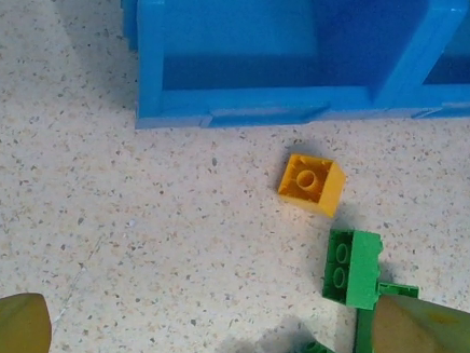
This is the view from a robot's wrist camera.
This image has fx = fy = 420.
> Between saying the orange lego seen at [313, 182] is on the photo's right and saying it is on the photo's left, which is the mistake, the second or the first? Format: JSON
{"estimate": "the second"}
> Where should a text box go to avoid covering the orange lego seen at [313, 182], right or left? Format: JSON
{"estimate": "left"}
